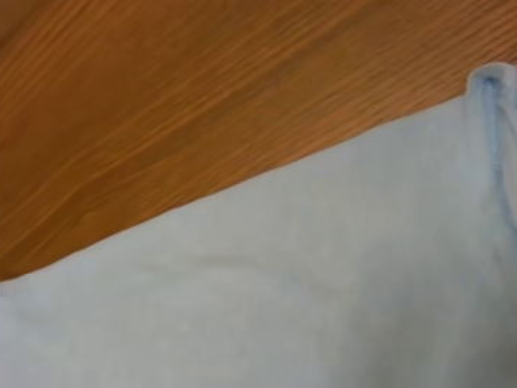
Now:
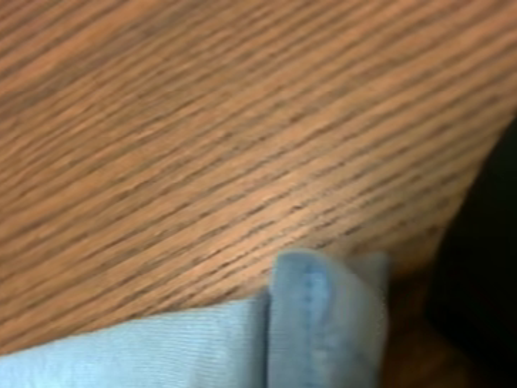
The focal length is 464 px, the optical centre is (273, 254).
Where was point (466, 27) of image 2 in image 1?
out of view
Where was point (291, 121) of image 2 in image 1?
[453, 35]
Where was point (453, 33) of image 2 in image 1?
out of view
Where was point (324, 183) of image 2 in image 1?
[469, 61]
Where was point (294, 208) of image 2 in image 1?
[455, 74]
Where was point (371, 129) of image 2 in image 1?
[492, 34]
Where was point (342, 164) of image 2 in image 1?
[478, 52]
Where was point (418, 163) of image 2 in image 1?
[514, 47]
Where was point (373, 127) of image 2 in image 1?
[493, 33]
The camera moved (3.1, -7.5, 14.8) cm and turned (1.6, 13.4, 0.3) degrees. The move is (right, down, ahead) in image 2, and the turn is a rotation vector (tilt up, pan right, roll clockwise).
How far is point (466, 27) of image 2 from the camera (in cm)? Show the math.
In image 1: out of view, so can't triangulate
Depth ≈ 10.0 cm
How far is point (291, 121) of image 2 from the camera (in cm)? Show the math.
In image 1: (453, 35)
Lens distortion: small
With the camera's turn undone = (453, 35) rotated by (-1.6, -13.4, -0.3) degrees = (334, 62)
Disparity in y = 62 − 121 = -59 px
Pixels from centre = 62 − 254 = -192 px
Depth = (focal length × move down − pixels from centre × move ahead) / disparity = (464 × (-7.5) − (-192) × 14.8) / (-59) = (-3480 − (-2841.6)) / (-59) = -638.4 / (-59) = 10.8 cm
